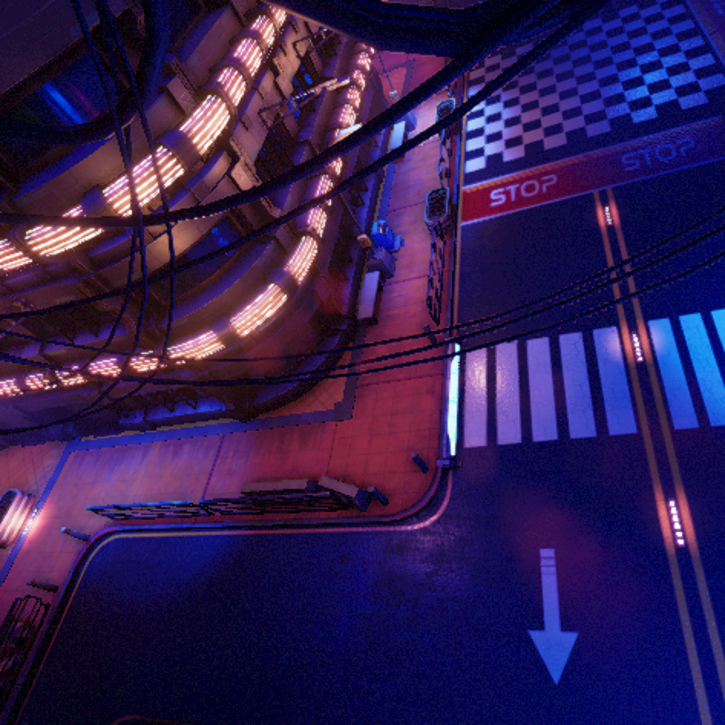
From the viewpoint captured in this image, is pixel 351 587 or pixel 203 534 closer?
pixel 351 587

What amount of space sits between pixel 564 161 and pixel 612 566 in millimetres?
16647

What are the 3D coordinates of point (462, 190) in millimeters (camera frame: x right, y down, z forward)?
(4675, -7911, 22482)

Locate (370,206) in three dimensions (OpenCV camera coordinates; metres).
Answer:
(0.46, -7.48, 23.72)

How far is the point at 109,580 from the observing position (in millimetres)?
17988

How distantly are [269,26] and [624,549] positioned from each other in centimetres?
1822

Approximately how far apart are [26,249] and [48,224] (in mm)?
10743

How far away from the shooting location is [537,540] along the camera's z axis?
12296 mm

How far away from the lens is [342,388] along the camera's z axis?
18196 millimetres

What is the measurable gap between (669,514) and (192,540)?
1483cm

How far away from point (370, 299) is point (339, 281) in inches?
83.2

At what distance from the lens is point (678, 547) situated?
10.8m

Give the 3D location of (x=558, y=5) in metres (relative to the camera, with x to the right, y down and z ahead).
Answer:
(0.90, -1.63, 2.20)

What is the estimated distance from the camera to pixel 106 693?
15.4 m

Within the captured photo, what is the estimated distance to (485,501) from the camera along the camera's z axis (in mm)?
13505

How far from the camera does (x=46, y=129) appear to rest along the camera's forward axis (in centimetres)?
346

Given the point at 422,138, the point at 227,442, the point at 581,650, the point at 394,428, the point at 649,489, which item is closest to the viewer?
the point at 422,138

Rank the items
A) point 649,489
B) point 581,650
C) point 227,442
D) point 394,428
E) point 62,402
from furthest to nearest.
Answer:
point 62,402 → point 227,442 → point 394,428 → point 649,489 → point 581,650

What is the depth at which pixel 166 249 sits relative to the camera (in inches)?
542

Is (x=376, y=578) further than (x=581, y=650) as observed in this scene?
Yes

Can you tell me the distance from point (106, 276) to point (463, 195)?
596 inches

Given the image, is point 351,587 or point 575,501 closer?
point 575,501

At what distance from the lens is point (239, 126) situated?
49.6 ft
